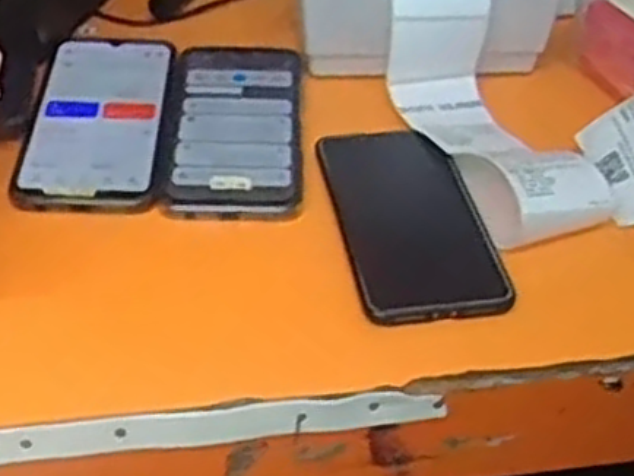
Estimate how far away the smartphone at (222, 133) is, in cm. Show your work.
Edge pixels: (230, 47), (230, 217)
True span parallel to the image plane ≈ 10.2 cm
Span in the image = 217 - 47 = 170 px
Focal length ≈ 1030 px
Depth = focal length * true span / span in the image = 1030 * 10.2 / 170 = 61.8 cm
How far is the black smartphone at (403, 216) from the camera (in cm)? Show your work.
Edge pixels: (387, 132), (445, 319)
True span parallel to the image plane ≈ 10.6 cm
Span in the image = sqrt((445 - 387)^2 + (319 - 132)^2) = 196 px
Depth = focal length * true span / span in the image = 1030 * 10.6 / 196 = 55.7 cm
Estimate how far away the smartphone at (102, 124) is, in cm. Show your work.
Edge pixels: (93, 40), (94, 210)
True span parallel to the image plane ≈ 10.2 cm
Span in the image = sqrt((94 - 93)^2 + (210 - 40)^2) = 170 px
Depth = focal length * true span / span in the image = 1030 * 10.2 / 170 = 61.8 cm
